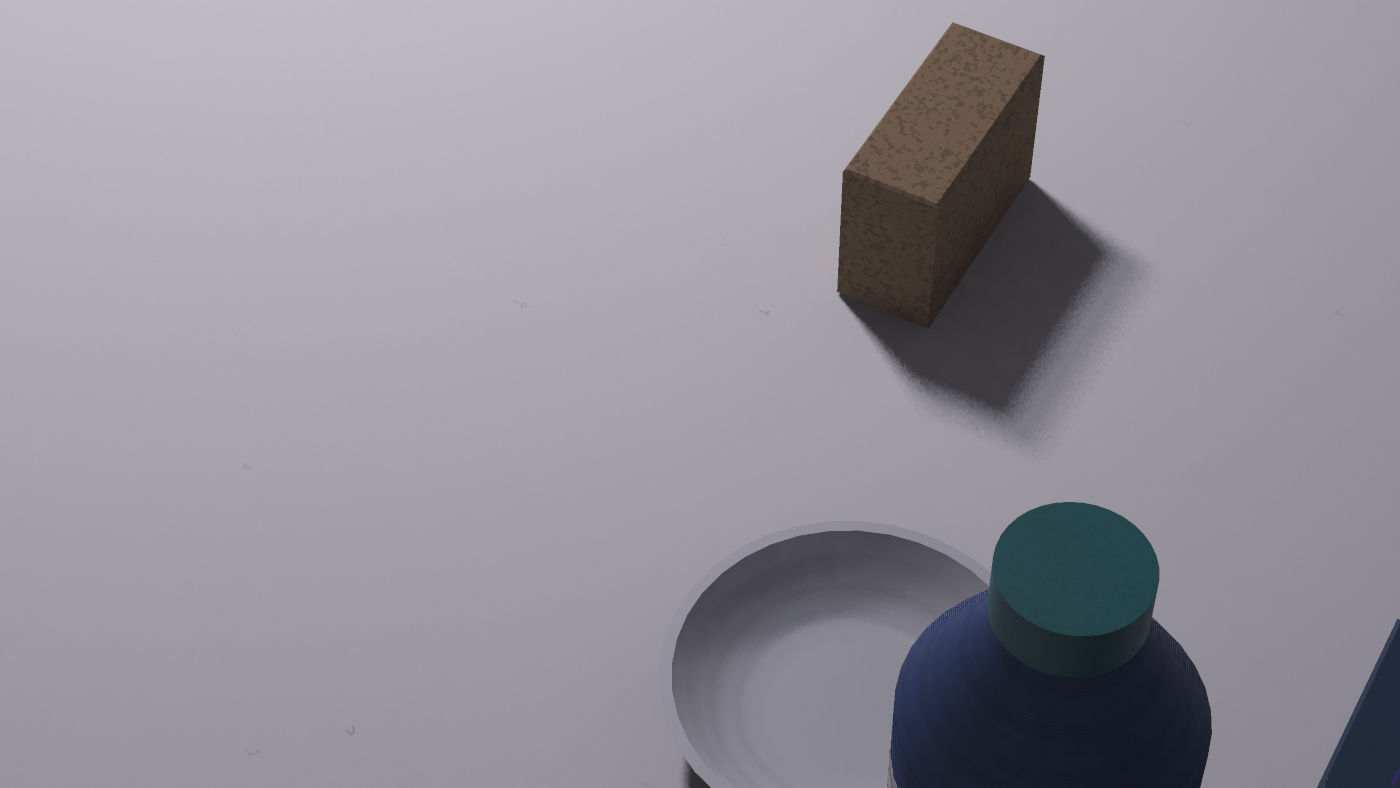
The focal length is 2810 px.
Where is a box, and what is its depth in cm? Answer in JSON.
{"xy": [938, 174], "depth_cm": 71.7}
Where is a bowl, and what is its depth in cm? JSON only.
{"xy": [804, 652], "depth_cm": 67.5}
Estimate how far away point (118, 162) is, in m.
0.79
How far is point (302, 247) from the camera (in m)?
0.77
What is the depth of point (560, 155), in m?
0.79
